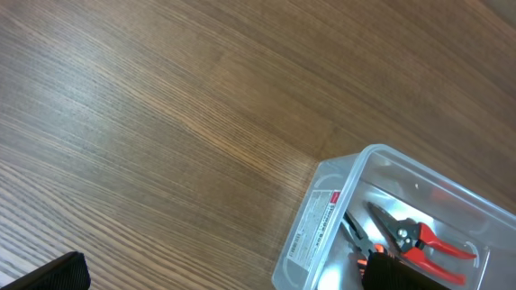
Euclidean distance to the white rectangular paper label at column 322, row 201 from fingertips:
227 mm
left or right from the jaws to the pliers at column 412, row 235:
right
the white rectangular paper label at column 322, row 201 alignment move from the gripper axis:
right: 97 mm and down: 95 mm
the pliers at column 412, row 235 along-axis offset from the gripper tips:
219 mm
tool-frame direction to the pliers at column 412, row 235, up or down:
down
